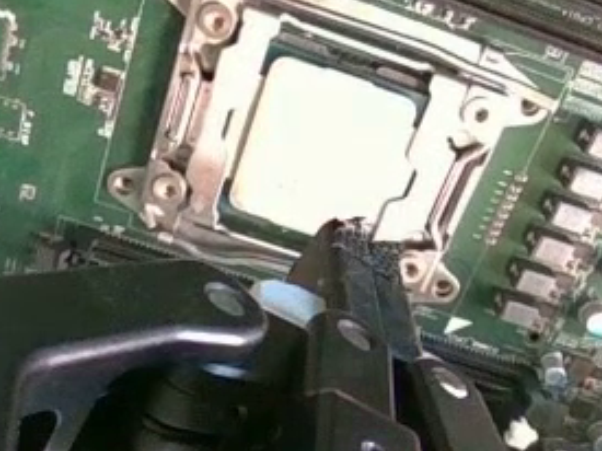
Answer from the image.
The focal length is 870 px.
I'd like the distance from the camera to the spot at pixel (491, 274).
approximately 10 inches
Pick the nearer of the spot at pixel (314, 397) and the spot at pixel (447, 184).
the spot at pixel (314, 397)
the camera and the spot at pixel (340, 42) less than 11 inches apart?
yes
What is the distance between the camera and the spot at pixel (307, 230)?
approximately 9 inches
